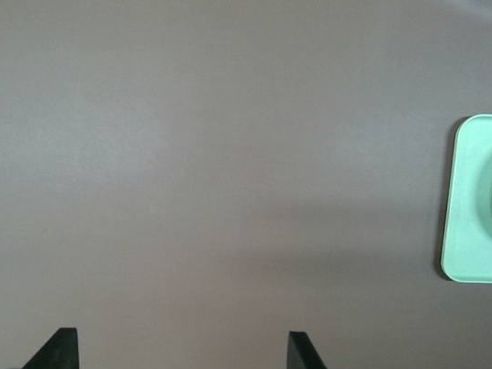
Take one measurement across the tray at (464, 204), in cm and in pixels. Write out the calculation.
Real size ≈ 26.4 cm
Edge pixels: (468, 117), (468, 282)
Size in the image = 282 - 117 = 165 px
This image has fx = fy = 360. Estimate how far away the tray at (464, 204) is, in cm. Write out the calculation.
Distance = focal length × real size / size in the image = 360 × 26.4 / 165 = 57.6 cm
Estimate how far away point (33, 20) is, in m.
0.534
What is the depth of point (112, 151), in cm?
55.7
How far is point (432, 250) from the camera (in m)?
0.576
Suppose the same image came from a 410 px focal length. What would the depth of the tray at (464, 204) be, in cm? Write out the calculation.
Distance = focal length × real size / size in the image = 410 × 26.4 / 165 = 65.6 cm
